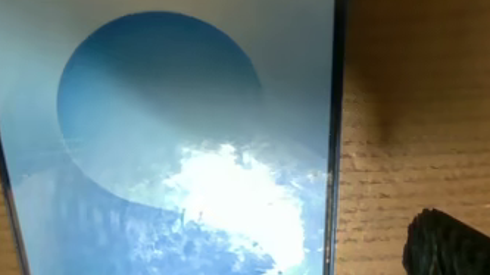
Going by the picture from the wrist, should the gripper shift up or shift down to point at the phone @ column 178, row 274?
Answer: down
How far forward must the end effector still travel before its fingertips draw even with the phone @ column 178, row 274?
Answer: 0.4 in
